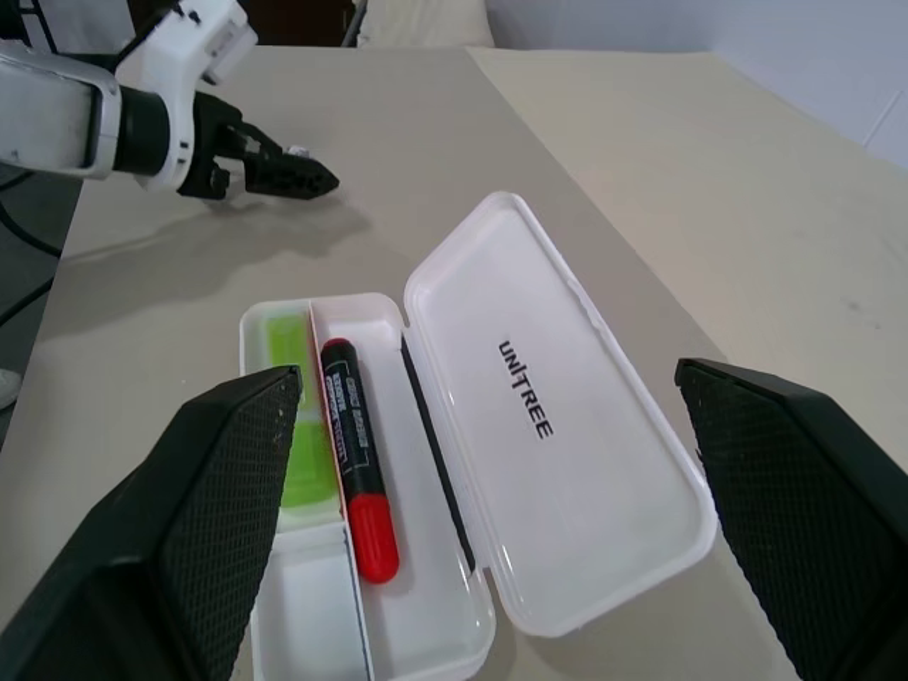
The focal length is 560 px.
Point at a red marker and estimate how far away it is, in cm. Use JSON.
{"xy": [351, 429], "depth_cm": 25.2}
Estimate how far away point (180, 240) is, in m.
0.374
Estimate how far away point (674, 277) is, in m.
0.411
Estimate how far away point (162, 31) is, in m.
0.311
